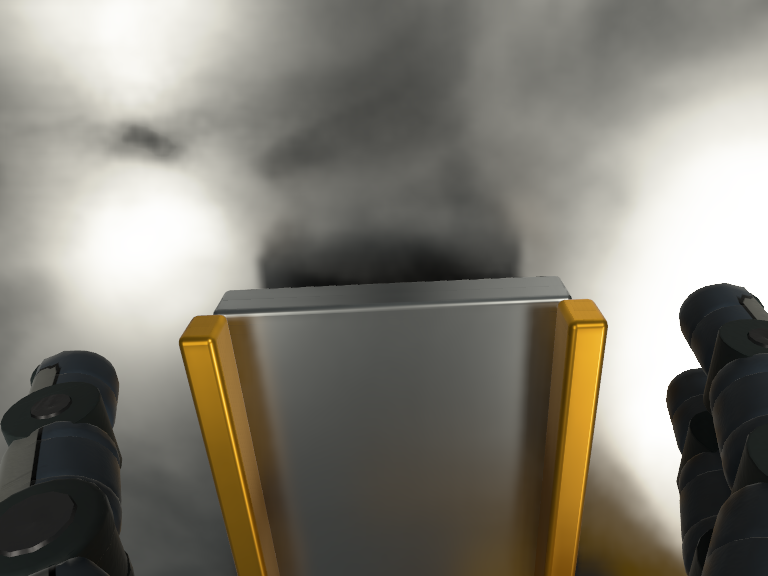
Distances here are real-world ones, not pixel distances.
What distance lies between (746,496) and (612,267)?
0.125 m

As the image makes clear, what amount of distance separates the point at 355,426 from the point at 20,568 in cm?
11.4

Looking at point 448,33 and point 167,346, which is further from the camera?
point 167,346

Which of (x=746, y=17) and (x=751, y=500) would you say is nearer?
(x=751, y=500)

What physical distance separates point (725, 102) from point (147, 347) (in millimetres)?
194

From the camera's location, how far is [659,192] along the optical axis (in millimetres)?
170

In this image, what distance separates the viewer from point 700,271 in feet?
0.595

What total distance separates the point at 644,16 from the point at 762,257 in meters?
0.085

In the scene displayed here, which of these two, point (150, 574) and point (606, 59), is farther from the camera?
point (150, 574)

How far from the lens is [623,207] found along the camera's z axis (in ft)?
0.566

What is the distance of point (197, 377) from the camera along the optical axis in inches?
5.97

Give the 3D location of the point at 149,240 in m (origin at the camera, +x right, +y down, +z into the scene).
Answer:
(-0.074, -0.015, 0.180)

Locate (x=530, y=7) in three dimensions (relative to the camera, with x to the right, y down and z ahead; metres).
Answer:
(0.038, -0.073, 0.149)

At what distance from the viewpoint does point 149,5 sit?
15.0cm

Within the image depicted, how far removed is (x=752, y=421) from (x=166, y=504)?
0.218 meters

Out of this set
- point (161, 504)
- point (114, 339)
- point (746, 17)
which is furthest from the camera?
point (161, 504)

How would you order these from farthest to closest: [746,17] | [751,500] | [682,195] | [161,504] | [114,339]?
[161,504] > [114,339] > [682,195] > [746,17] > [751,500]

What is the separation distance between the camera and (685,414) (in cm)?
10.8

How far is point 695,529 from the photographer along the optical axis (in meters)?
0.085

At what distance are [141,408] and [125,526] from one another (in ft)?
0.209

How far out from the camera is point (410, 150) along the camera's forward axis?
166mm

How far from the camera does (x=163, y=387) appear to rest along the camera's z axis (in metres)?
0.205

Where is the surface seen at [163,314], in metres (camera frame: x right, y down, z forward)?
(-0.074, 0.009, 0.192)
